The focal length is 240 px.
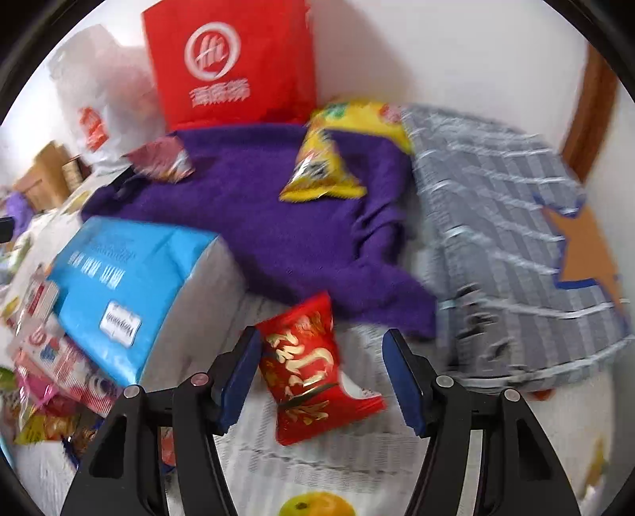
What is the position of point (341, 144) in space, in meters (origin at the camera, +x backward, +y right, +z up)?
(-0.250, 0.021, 0.141)

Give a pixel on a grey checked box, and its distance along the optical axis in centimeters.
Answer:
[512,246], 14.2 centimeters

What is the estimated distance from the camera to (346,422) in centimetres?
9.5

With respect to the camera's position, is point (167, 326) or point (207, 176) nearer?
point (167, 326)

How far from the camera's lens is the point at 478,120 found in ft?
0.776

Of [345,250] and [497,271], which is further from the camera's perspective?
[345,250]

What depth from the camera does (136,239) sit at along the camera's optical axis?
10.2 centimetres

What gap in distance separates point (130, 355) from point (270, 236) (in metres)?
0.131

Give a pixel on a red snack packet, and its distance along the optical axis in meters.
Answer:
(314,369), 0.097 meters

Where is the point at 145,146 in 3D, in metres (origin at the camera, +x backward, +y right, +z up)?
(-0.205, -0.209, 0.146)

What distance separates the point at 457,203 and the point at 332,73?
30.4 cm

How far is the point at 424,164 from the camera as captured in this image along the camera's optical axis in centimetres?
16.5

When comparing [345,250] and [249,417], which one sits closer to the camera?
[249,417]

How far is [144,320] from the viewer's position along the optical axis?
0.254 feet

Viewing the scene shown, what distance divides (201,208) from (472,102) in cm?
40.8

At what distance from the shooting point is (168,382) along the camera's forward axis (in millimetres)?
85

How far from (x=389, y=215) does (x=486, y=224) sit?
0.072m

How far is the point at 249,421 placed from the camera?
0.105 metres

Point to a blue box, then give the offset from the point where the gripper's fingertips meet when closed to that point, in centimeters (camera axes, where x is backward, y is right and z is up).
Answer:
(119, 286), offset (4.5, -9.5, 2.9)

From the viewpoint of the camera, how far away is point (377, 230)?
14.0 cm
